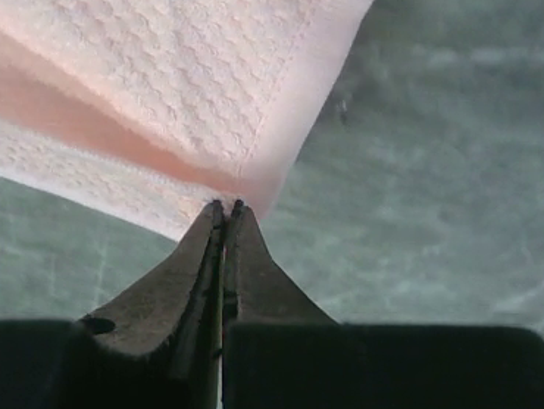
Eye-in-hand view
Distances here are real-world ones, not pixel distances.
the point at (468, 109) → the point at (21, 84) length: 0.13m
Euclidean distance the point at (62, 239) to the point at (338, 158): 0.13m
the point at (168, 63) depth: 0.15m
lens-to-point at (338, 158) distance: 0.19m
